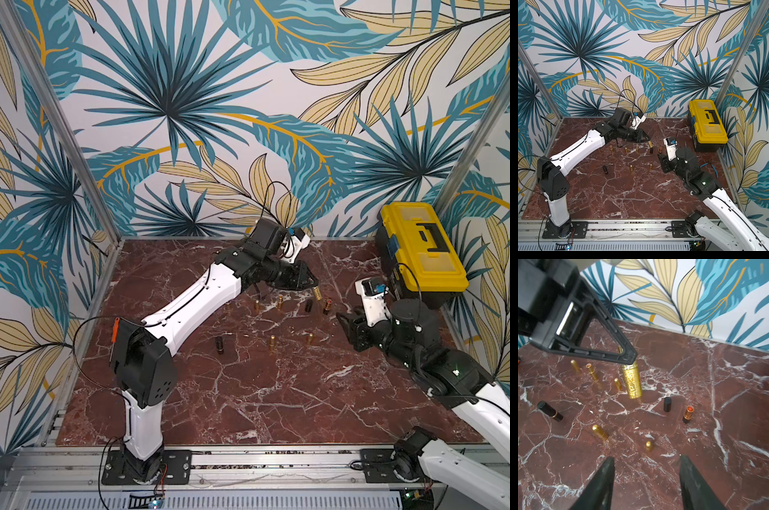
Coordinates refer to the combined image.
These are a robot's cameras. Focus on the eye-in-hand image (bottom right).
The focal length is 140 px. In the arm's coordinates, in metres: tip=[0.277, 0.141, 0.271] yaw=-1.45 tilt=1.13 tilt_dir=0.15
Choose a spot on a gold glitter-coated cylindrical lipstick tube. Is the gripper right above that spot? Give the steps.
Gold glitter-coated cylindrical lipstick tube: pixel (633, 380)
Going straight down, the gripper lands at: (653, 489)
Error right in the image ≈ -0.017 m
Error up in the image ≈ 0.084 m
Image right, in the arm's axes = (cos(yaw), sin(yaw)) = (cos(-1.45), sin(-1.45)) = (0.121, -0.993)
Image up, in the arm's axes = (-sin(yaw), cos(yaw)) = (0.993, 0.121)
Move = error right * image right + error up * image up = -0.017 * (0.121, -0.993) + 0.084 * (0.993, 0.121) = (0.081, 0.027) m
New position = tip + move = (0.277, 0.141) + (0.081, 0.027) = (0.358, 0.168) m
Distance to move = sqrt(0.081^2 + 0.027^2) = 0.085 m
Lined up (within 0.02 m)? 0.085 >= 0.02, so no
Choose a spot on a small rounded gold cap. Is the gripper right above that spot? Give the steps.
Small rounded gold cap: pixel (649, 446)
Going straight down, the gripper lands at: (653, 489)
Error right in the image ≈ -0.007 m
Error up in the image ≈ 0.072 m
Image right, in the arm's axes = (cos(yaw), sin(yaw)) = (cos(-1.45), sin(-1.45)) = (0.121, -0.993)
Image up, in the arm's axes = (-sin(yaw), cos(yaw)) = (0.993, 0.121)
Move = error right * image right + error up * image up = -0.007 * (0.121, -0.993) + 0.072 * (0.993, 0.121) = (0.071, 0.016) m
New position = tip + move = (0.277, 0.141) + (0.071, 0.016) = (0.348, 0.157) m
Distance to move = sqrt(0.071^2 + 0.016^2) = 0.073 m
Lined up (within 0.02 m)? 0.073 >= 0.02, so no
